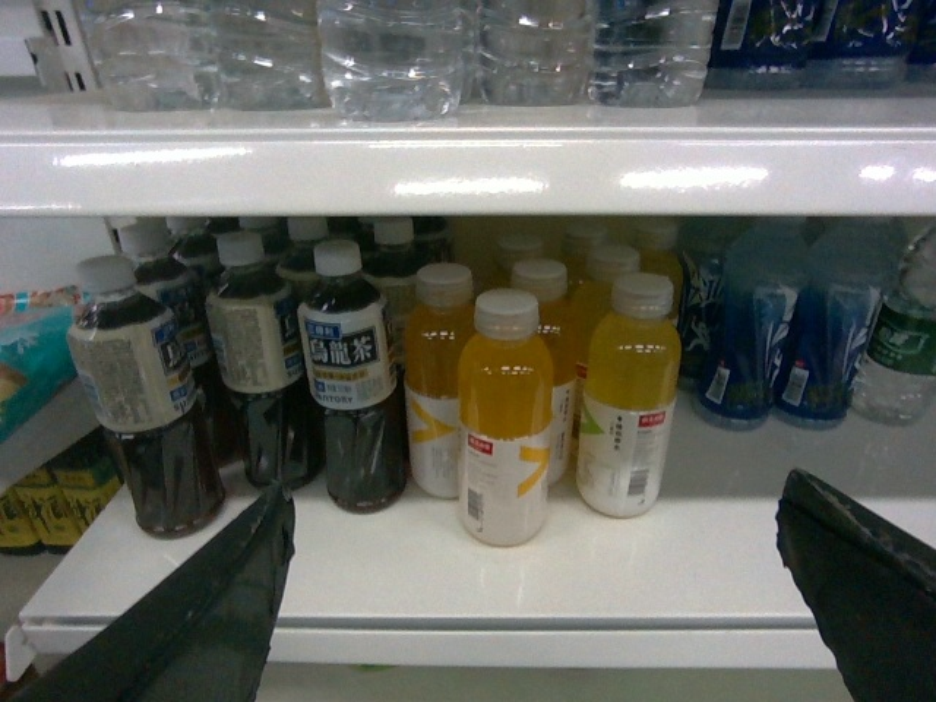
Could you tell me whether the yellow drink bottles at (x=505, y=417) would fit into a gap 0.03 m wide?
No
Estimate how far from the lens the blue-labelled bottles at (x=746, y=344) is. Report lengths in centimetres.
52 cm
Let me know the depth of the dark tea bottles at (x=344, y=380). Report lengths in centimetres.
40 cm
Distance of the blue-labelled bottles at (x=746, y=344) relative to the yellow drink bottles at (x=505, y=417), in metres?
0.27 m
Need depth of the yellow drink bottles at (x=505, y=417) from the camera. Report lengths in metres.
0.37 m
